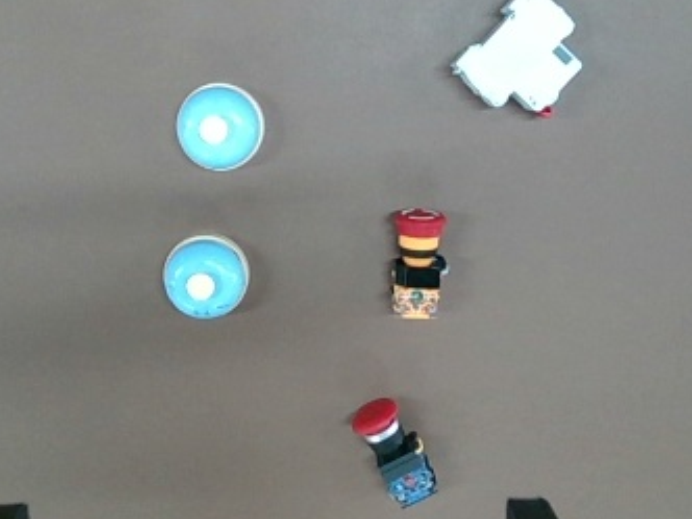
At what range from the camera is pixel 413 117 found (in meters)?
0.592

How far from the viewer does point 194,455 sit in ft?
2.138

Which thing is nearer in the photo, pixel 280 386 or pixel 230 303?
pixel 230 303

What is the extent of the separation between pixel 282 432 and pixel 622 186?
0.322m

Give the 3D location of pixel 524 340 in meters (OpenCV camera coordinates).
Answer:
(0.137, 0.062, 0.628)

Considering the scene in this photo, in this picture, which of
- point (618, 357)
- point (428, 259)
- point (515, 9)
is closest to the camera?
point (515, 9)

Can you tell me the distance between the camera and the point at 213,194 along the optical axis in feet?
1.988

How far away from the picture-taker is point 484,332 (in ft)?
2.057

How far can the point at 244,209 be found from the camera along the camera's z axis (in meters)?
0.608

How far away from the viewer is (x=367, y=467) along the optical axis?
652 millimetres

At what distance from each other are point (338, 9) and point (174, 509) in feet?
1.368

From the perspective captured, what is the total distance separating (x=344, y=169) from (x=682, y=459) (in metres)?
0.351

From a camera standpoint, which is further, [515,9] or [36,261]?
[36,261]

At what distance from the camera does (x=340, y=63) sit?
0.584 metres

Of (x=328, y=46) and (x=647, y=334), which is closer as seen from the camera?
(x=328, y=46)

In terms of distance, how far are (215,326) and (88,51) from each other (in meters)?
0.228

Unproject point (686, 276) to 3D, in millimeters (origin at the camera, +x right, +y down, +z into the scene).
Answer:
(257, 12, 616)

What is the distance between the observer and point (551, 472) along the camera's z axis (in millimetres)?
651

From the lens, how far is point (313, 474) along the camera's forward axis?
654 millimetres

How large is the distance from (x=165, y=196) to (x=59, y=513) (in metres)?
0.281

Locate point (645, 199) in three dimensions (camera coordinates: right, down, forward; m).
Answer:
(0.222, -0.045, 0.603)

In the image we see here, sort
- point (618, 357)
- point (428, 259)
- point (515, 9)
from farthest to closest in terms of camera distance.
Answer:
point (618, 357) > point (428, 259) > point (515, 9)

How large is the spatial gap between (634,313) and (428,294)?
163mm
